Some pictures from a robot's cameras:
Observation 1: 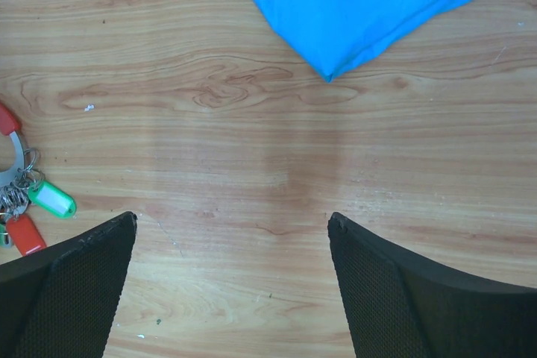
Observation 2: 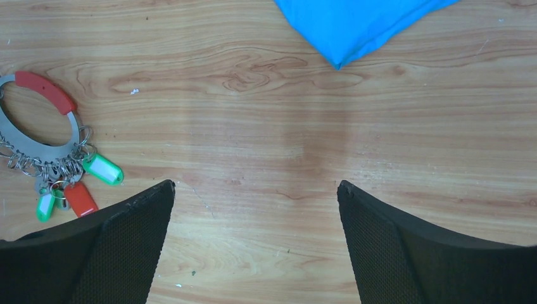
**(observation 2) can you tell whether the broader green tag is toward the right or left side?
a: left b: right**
a

